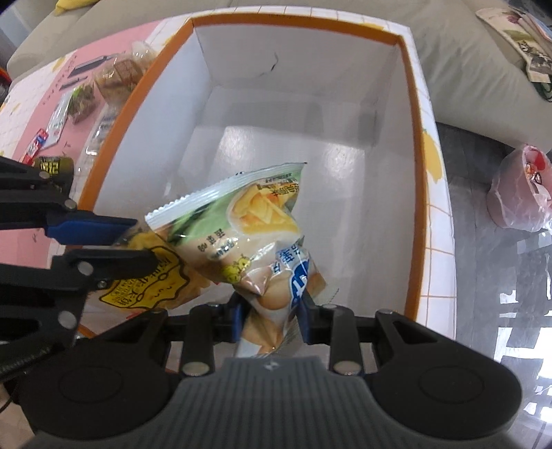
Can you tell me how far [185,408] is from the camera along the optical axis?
41mm

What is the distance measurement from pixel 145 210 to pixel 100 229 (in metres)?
0.103

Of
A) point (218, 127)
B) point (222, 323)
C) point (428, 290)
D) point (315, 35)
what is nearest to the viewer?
point (222, 323)

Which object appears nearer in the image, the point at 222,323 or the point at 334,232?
the point at 222,323

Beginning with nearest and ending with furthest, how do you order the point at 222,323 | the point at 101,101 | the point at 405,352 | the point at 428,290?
1. the point at 405,352
2. the point at 222,323
3. the point at 428,290
4. the point at 101,101

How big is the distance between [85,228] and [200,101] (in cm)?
21.6

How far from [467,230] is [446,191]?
52.0 cm

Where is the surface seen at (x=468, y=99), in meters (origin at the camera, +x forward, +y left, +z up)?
(0.425, -0.472, 0.321)

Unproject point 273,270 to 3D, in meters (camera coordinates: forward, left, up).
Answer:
(0.107, 0.000, -0.016)

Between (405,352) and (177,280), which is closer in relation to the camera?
(405,352)

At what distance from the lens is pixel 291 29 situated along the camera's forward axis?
0.183 m

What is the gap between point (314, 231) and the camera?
0.232 metres

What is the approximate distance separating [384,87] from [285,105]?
11.2 cm

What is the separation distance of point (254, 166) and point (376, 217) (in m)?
0.128

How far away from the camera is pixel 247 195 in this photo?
0.387 feet

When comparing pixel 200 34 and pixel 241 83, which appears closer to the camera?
pixel 200 34

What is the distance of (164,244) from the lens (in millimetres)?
128

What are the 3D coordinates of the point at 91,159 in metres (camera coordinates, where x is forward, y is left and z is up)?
(0.275, 0.243, 0.099)

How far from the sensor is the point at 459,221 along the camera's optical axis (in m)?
0.611

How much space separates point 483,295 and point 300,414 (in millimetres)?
820

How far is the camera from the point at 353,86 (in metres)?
0.238

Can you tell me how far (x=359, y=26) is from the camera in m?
0.163

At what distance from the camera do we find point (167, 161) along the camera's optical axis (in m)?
0.233
